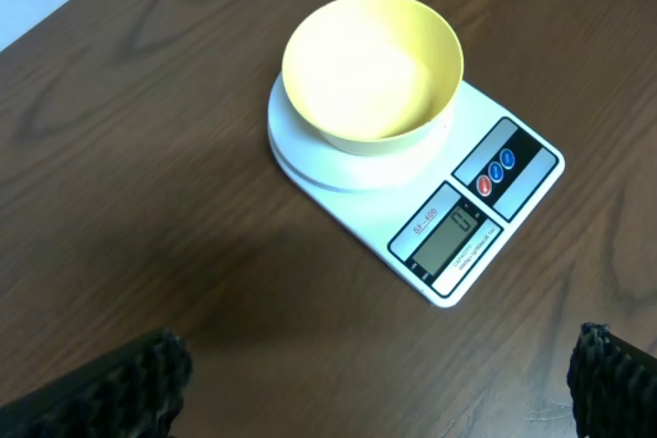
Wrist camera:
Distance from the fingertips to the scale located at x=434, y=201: 21 cm.
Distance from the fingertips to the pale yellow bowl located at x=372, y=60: 26 cm.
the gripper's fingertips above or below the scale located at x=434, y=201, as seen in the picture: Below.
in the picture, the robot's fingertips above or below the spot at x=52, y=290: Below.
